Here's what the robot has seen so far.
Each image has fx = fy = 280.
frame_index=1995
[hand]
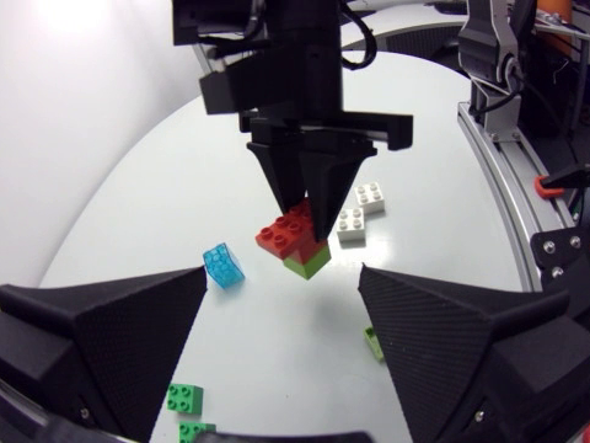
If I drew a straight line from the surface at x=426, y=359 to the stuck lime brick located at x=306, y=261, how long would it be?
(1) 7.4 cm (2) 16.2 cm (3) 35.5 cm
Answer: (2) 16.2 cm
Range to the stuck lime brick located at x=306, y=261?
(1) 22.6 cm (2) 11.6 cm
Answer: (1) 22.6 cm
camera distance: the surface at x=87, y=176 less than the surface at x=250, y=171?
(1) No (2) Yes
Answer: (1) No
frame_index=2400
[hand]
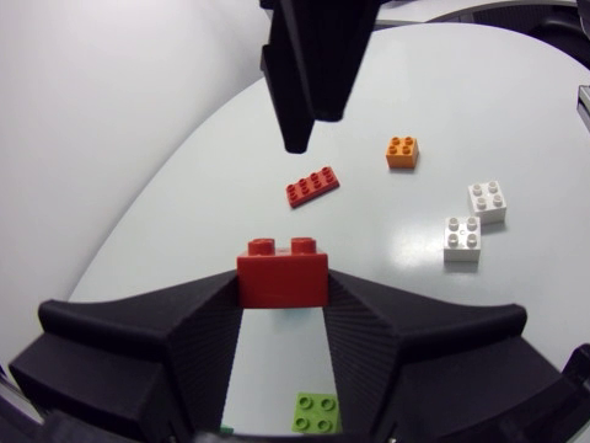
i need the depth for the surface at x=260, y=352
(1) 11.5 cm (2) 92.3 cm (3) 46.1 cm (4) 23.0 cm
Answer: (4) 23.0 cm
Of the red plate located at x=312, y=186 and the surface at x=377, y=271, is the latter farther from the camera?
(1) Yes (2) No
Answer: (2) No
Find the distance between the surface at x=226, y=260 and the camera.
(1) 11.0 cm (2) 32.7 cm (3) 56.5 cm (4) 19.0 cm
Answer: (2) 32.7 cm
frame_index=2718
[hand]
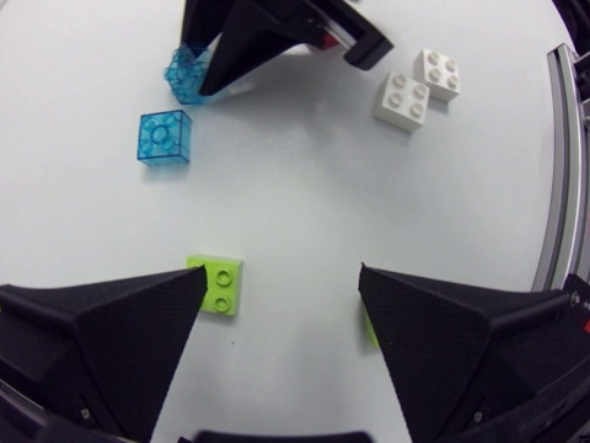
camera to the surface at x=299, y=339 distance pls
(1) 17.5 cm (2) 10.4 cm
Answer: (1) 17.5 cm
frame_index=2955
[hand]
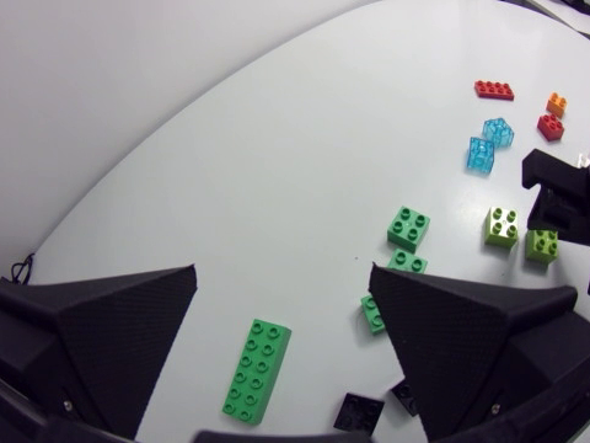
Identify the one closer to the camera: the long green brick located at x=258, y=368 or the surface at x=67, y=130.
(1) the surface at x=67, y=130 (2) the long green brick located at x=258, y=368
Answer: (2) the long green brick located at x=258, y=368
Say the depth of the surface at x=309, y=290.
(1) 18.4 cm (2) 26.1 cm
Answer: (2) 26.1 cm
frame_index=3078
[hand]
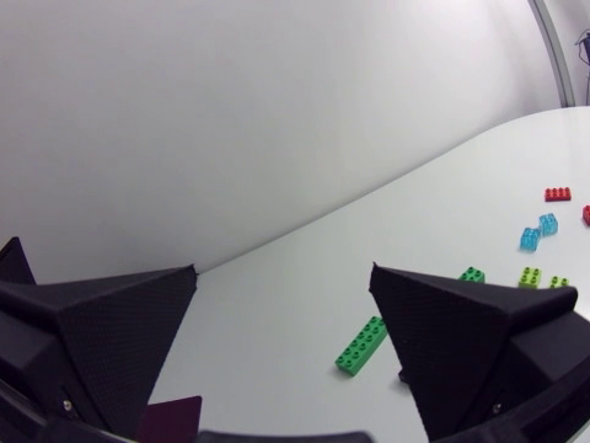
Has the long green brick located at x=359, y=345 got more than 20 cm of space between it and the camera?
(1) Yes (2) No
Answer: (1) Yes
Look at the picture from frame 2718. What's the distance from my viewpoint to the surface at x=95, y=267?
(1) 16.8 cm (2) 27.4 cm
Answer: (1) 16.8 cm
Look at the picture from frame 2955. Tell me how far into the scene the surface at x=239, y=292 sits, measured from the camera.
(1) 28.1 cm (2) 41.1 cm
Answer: (1) 28.1 cm
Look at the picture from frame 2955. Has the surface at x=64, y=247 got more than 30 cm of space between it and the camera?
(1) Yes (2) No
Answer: (1) Yes
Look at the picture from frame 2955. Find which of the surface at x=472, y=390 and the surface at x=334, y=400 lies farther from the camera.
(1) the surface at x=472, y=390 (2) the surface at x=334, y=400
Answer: (2) the surface at x=334, y=400
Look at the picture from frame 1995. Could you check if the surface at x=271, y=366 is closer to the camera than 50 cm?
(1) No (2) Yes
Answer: (2) Yes
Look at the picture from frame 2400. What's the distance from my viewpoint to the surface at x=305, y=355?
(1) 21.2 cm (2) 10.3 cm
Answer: (1) 21.2 cm
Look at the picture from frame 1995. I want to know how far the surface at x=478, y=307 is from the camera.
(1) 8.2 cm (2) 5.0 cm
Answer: (2) 5.0 cm
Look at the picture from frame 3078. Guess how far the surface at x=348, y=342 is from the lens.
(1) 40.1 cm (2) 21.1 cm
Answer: (1) 40.1 cm
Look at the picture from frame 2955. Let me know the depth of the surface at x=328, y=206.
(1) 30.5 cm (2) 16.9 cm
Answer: (1) 30.5 cm
